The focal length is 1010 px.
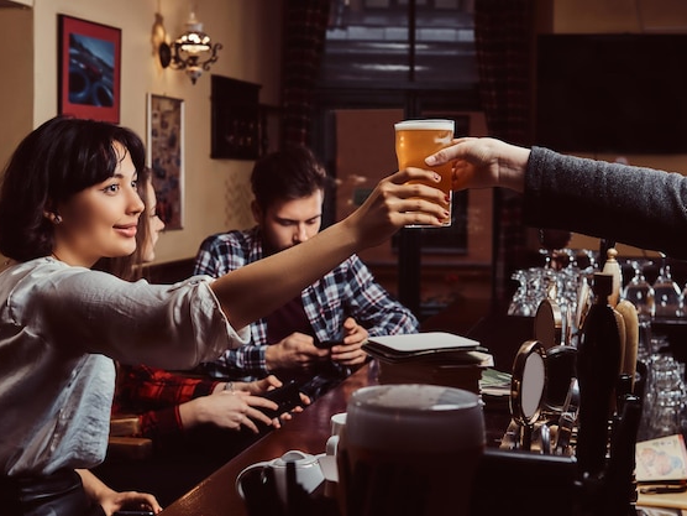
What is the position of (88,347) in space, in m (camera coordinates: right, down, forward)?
(-0.48, 0.17, 1.92)

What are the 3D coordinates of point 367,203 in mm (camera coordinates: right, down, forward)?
(39, -87, 1616)

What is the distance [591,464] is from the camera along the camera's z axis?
1.28m

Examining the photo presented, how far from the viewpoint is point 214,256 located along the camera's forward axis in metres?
3.74

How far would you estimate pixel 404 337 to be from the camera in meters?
2.01

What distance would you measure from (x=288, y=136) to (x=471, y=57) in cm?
169

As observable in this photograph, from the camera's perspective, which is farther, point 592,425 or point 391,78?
point 391,78

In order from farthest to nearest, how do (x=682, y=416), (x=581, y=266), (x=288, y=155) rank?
(x=581, y=266), (x=288, y=155), (x=682, y=416)

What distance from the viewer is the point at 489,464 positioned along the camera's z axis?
1.02 m

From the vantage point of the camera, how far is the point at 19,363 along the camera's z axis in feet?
6.52

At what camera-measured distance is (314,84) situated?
8.55m

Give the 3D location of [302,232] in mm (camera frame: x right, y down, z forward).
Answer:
(-151, -94, 3677)

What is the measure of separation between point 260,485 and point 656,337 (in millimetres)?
2654

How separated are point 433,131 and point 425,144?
0.02 m

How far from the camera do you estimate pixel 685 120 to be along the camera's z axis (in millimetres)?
7556

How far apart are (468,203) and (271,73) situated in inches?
78.7

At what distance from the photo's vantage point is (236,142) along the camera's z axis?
7.48 meters

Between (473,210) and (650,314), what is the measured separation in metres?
4.68

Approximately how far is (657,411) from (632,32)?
221 inches

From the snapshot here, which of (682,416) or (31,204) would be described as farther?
(682,416)

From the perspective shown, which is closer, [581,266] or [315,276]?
[315,276]

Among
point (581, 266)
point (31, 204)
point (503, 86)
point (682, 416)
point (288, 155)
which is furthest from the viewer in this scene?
point (503, 86)

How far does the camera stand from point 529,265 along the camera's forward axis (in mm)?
8052
